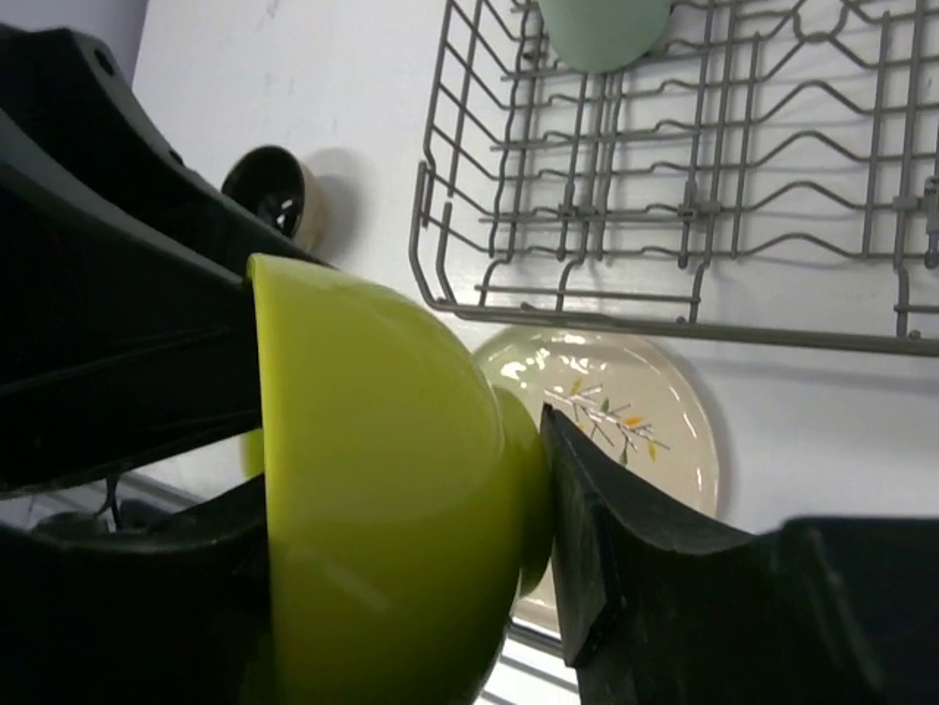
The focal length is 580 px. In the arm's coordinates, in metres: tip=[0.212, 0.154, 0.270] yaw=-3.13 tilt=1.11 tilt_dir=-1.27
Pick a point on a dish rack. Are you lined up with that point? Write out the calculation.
Dish rack: pixel (735, 187)
Where the gripper would land, going straight down: (675, 432)
Gap right in the image ≈ 0.044 m
Gap up in the image ≈ 0.157 m
Image right, in the arm's axes = (cos(yaw), sin(yaw)) = (cos(-3.13), sin(-3.13)) = (-1.000, -0.012)
Image up, in the arm's axes = (-sin(yaw), cos(yaw)) = (0.012, -1.000)
Move = gap right × image right + gap up × image up = 0.044 × (-1.000, -0.012) + 0.157 × (0.012, -1.000) = (-0.042, -0.158) m
Target = tip + move = (0.212, 0.154) + (-0.042, -0.158) = (0.170, -0.004) m
Distance to move = √((-0.042)² + (-0.158)²) = 0.163 m
Lined up (within 0.02 m)? 0.163 ≥ 0.02, so no
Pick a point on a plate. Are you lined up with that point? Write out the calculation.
Plate: pixel (614, 382)
Where the gripper would land, going straight down: (675, 432)
Gap right in the image ≈ -0.039 m
Gap up in the image ≈ 0.033 m
Image right, in the arm's axes = (cos(yaw), sin(yaw)) = (cos(-3.13), sin(-3.13)) = (-1.000, -0.012)
Image up, in the arm's axes = (-sin(yaw), cos(yaw)) = (0.012, -1.000)
Move = gap right × image right + gap up × image up = -0.039 × (-1.000, -0.012) + 0.033 × (0.012, -1.000) = (0.039, -0.033) m
Target = tip + move = (0.212, 0.154) + (0.039, -0.033) = (0.251, 0.121) m
Distance to move = √(0.039² + (-0.033)²) = 0.051 m
Lined up (within 0.02 m)? 0.051 ≥ 0.02, so no
